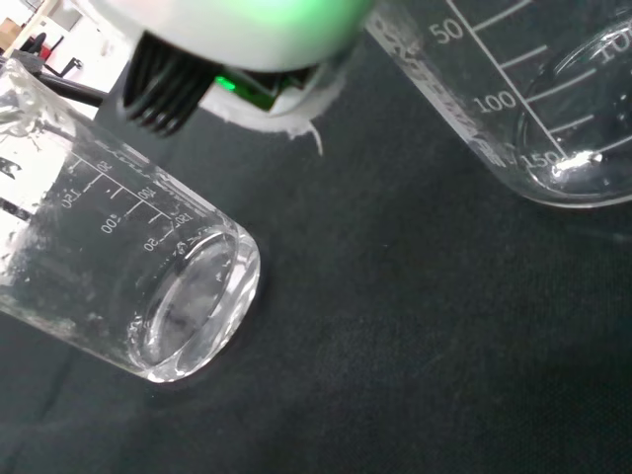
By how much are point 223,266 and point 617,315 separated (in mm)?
130

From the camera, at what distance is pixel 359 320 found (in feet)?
0.530

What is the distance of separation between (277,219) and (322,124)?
0.152 ft

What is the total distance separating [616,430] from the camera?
10.2 centimetres

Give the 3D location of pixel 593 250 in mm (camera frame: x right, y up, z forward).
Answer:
(56, -3, 125)

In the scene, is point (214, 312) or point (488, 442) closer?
point (488, 442)

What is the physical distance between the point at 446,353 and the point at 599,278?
3.6 centimetres

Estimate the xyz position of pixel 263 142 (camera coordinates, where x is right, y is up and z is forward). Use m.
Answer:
(-0.025, 0.043, 0.274)

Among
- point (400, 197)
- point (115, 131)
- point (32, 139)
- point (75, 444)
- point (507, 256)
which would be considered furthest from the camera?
point (115, 131)

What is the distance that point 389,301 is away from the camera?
158 mm

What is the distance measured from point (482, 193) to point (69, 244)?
0.116 metres

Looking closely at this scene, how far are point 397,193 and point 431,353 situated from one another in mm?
60

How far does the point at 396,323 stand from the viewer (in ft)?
0.496

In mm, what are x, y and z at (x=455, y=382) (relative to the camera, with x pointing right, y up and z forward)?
(29, -31, 129)

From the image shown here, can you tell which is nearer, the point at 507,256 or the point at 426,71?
the point at 426,71

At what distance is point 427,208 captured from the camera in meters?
0.168

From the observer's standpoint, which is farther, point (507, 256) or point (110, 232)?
point (110, 232)

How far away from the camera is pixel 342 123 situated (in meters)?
0.232

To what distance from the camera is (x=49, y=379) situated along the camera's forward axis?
0.290 m

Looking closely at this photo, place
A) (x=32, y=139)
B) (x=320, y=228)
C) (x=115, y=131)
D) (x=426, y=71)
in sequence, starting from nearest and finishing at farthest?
(x=426, y=71) → (x=32, y=139) → (x=320, y=228) → (x=115, y=131)

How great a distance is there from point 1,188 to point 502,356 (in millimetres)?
131

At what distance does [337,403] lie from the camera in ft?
0.491

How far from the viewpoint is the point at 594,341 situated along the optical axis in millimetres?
114
